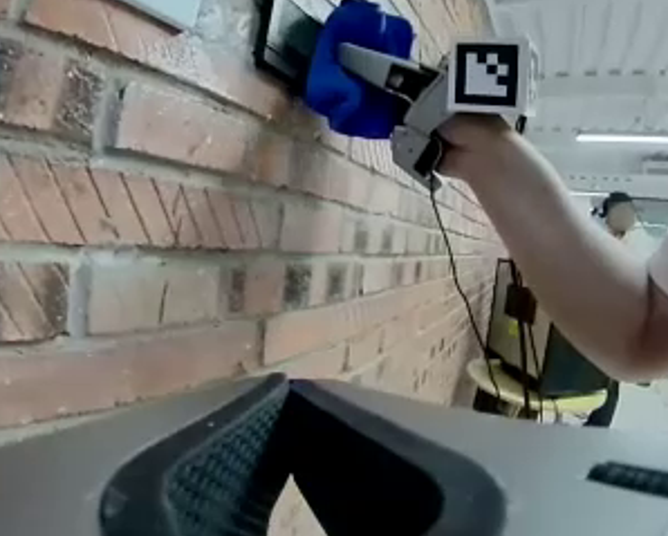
1. What depth would a depth sensor at the camera report for the surface at (467,310)?
[A] 0.927 m [B] 1.378 m
B
2. How much farther off is the cloth near (332,86) than the surface at (115,182)?
[A] 0.132 m [B] 0.060 m
A
3. How far is the cloth near (332,86) from the panel near (283,32)?
[A] 0.165 m [B] 0.360 m [C] 0.076 m [D] 0.786 m
C
4. How far off is the surface at (330,328) from the surface at (270,290)?
[A] 0.238 m [B] 0.144 m
B
5. Depth estimate for the panel near (283,32), please.
[A] 0.509 m [B] 0.978 m [C] 0.265 m
C
6. Is distance camera to the surface at (330,328) smaller than 0.9 m?
[A] Yes [B] No
A
7. From the viewpoint of this shot, is the surface at (270,290) under 0.7 m away?
[A] Yes [B] No
A
8. Taking depth into account, what's the distance between the surface at (115,182) and the surface at (467,310)?
[A] 1.395 m [B] 2.412 m
A
